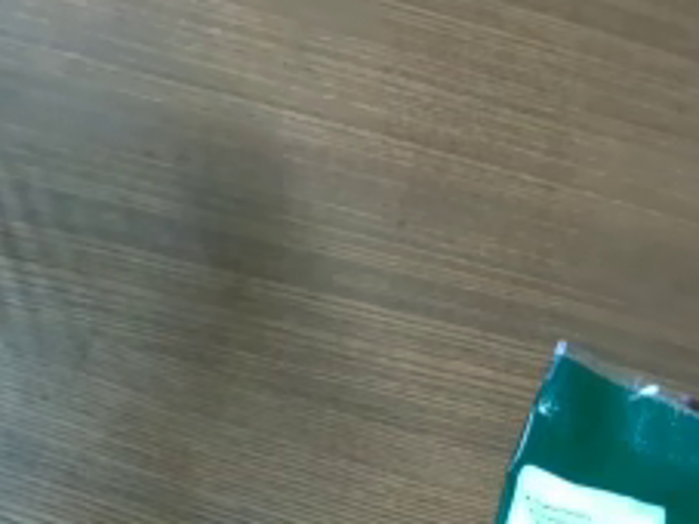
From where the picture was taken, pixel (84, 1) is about 39.2 centimeters away.
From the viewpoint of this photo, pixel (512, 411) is 35.6 centimeters away.
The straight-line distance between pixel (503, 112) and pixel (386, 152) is 5.1 centimeters.
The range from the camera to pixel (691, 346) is 37.2 centimeters.
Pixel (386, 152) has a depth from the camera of 38.5 centimeters.
